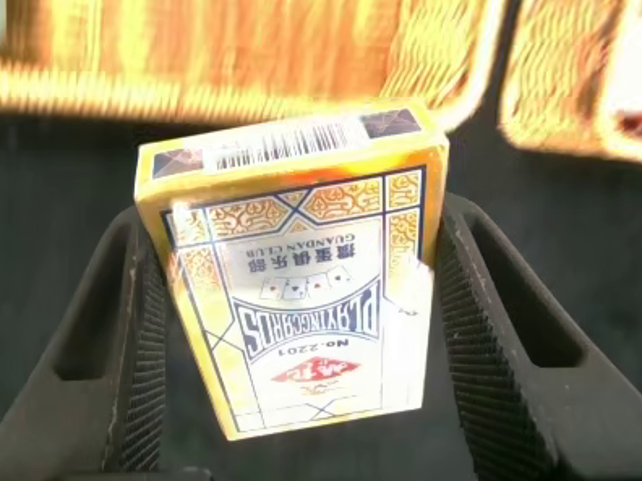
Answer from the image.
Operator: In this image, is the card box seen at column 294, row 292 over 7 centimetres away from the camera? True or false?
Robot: true
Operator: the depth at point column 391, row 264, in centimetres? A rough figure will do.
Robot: 11 centimetres
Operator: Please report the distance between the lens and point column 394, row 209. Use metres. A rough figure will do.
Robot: 0.10 metres
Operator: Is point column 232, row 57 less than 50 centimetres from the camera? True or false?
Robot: true
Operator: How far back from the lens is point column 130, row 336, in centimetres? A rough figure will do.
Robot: 8 centimetres
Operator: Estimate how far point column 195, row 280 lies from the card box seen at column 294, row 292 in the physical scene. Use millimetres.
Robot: 21 millimetres
